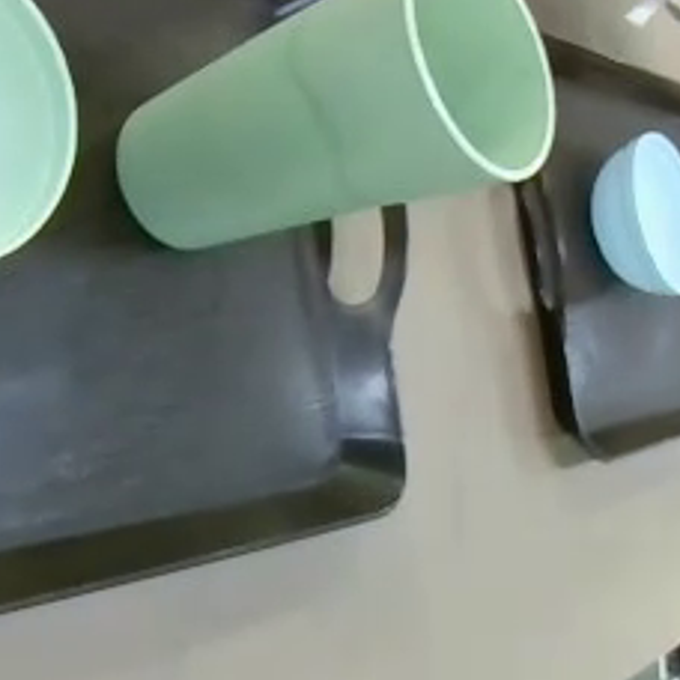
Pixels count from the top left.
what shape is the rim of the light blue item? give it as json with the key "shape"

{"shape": "round"}

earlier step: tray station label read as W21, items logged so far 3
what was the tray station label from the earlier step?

the tray station label was W21.

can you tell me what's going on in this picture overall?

some plain pastel dishes are sitting on dark trays on a light beige surface. a green cup lies on its side, with part of another green dish at the left edge and a little blue bowl over on the right.

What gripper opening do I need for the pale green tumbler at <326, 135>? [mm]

75mm

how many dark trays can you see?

there are two dark trays in view.

